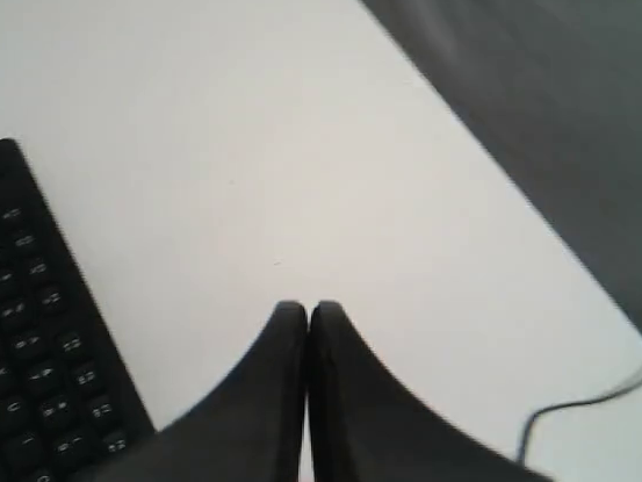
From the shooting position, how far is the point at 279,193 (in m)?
0.41

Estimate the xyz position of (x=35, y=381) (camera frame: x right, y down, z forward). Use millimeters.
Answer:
(-145, 71, 291)

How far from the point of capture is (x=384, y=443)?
6.6 cm

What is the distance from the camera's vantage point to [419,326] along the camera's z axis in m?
0.40

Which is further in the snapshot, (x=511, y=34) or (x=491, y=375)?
(x=511, y=34)

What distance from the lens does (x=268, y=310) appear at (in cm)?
37.4

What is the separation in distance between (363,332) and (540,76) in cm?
79.5

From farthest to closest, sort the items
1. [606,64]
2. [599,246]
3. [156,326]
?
1. [599,246]
2. [606,64]
3. [156,326]

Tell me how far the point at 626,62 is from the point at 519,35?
0.18m

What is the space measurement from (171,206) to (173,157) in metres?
0.04

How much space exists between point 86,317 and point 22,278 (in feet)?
0.13

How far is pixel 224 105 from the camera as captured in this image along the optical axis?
430 millimetres

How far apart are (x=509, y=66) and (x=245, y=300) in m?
0.86

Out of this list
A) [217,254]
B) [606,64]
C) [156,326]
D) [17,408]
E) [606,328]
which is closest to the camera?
[17,408]

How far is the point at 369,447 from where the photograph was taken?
2.55 inches

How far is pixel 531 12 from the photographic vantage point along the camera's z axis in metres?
0.96

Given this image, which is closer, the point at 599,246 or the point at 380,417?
the point at 380,417

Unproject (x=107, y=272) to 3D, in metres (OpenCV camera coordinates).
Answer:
(-0.131, 0.019, 0.350)

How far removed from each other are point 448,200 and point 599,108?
2.085 ft

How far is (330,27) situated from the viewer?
0.50m

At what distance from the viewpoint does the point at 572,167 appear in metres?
1.05

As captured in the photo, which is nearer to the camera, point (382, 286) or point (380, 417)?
point (380, 417)

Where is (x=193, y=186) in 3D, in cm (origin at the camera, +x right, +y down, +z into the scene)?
(-8.9, -3.8, 39.3)
